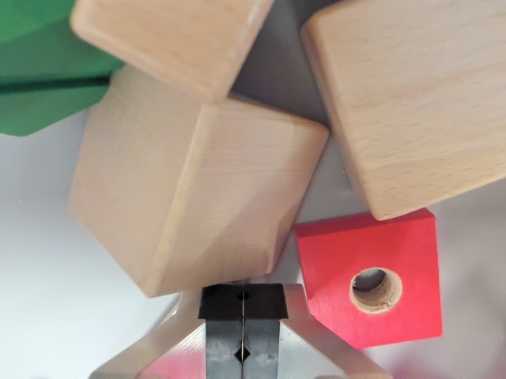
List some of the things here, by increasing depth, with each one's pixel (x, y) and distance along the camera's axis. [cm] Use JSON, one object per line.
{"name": "plain wooden block", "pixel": [199, 48], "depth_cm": 5.5}
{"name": "green block", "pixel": [48, 74], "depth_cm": 7.6}
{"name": "plain wooden block", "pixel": [414, 91], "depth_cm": 7.8}
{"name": "plain wooden block", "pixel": [183, 193], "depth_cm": 7.8}
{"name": "red block with hole", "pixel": [405, 305], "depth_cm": 10.6}

